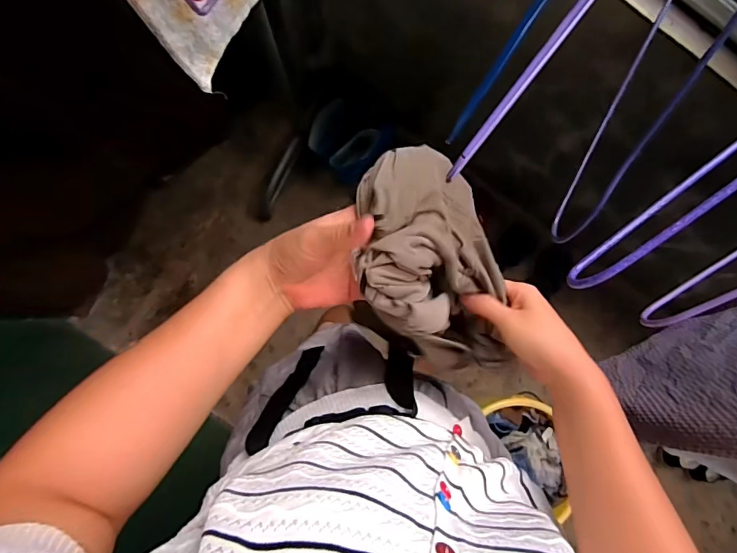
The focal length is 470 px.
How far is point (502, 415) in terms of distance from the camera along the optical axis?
1.099 m

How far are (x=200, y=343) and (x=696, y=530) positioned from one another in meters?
1.801

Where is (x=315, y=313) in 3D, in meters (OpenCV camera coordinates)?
(-0.151, 0.112, 1.439)

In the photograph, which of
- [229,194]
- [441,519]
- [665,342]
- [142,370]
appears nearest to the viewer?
[441,519]

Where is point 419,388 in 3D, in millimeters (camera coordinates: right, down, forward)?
(59, 126, 525)

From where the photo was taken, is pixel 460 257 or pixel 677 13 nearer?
pixel 460 257

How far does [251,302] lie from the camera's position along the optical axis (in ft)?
1.231

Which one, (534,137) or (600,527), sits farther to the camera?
(534,137)

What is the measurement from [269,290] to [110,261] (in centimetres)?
117.3

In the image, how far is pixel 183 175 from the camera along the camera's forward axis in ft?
4.815

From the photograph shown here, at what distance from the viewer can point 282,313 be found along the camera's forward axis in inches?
15.36

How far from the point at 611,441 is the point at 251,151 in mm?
1308

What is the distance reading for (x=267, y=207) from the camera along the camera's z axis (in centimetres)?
135.8

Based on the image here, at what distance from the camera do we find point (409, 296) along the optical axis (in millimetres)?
357

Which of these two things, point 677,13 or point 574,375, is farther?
point 677,13

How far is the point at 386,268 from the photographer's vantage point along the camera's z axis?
35.2cm

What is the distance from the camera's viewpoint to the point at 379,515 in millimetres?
251

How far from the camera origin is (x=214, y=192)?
1.378 metres

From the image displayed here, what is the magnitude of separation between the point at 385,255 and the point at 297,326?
3.676ft

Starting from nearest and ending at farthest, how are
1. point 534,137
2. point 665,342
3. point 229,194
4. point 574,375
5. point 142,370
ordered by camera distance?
point 142,370
point 574,375
point 665,342
point 534,137
point 229,194

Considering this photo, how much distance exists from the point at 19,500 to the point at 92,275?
1173mm

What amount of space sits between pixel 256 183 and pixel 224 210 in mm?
130

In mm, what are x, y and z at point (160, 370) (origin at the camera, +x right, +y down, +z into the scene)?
(-143, 66, 351)
